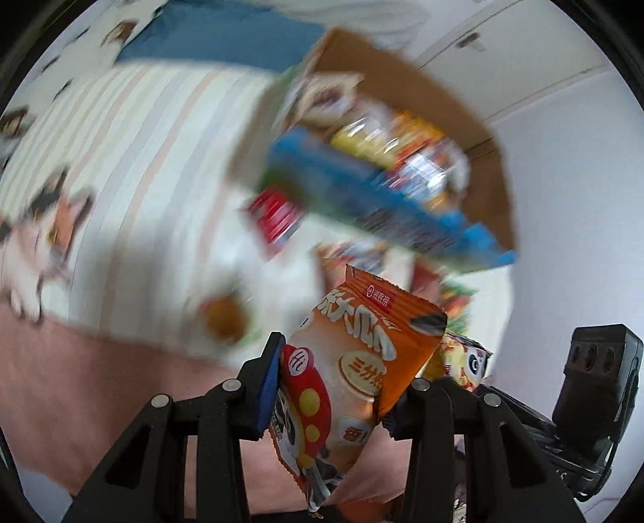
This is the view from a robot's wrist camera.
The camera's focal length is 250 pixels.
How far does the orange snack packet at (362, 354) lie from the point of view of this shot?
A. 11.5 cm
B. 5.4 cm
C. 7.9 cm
C. 7.9 cm
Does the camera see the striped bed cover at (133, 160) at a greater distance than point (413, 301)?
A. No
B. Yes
B. Yes
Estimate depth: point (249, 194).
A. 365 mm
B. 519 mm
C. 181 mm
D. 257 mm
C. 181 mm
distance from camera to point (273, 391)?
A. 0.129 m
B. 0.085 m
B. 0.085 m
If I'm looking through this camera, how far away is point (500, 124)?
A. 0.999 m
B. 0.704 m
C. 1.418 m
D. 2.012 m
C. 1.418 m
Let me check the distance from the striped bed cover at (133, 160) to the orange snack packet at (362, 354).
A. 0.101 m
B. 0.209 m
B. 0.209 m
